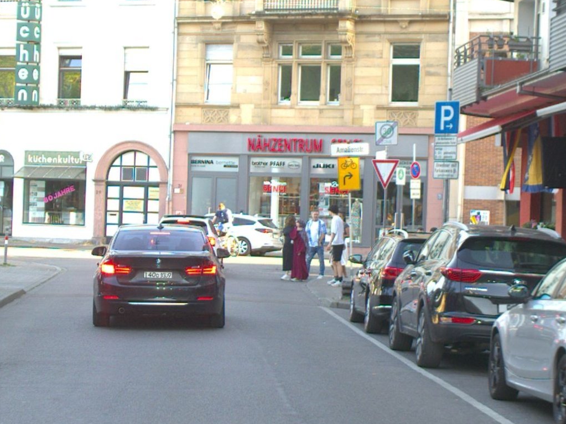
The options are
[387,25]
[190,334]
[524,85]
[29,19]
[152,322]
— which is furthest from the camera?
[29,19]

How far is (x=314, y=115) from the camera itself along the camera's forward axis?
69.5 metres

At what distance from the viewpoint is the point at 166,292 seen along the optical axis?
2466 cm

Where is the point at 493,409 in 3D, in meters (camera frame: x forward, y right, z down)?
(16.67, 1.84, 1.72)

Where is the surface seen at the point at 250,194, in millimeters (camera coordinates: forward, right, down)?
(70717, -1205, -636)

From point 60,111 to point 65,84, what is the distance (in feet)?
3.48

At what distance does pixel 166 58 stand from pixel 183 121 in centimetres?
253

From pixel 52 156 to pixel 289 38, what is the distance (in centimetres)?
1069

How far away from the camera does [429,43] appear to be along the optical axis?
68.3m

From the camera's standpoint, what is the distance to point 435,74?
74.7 m

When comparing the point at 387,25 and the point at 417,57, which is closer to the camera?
the point at 387,25

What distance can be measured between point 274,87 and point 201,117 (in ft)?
10.2

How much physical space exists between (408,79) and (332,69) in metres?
7.23

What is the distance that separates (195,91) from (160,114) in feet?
5.52

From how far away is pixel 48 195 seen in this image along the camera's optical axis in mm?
73764

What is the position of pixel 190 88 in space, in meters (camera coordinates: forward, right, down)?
(71.24, -3.47, -4.63)

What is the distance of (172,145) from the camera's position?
235ft

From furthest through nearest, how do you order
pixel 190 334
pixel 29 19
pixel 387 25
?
pixel 29 19 > pixel 387 25 > pixel 190 334

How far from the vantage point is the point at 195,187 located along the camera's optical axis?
7121 centimetres

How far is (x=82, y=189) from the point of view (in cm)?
7278

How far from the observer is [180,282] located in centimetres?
2477

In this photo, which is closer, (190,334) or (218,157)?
(190,334)

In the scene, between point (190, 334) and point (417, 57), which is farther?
point (417, 57)
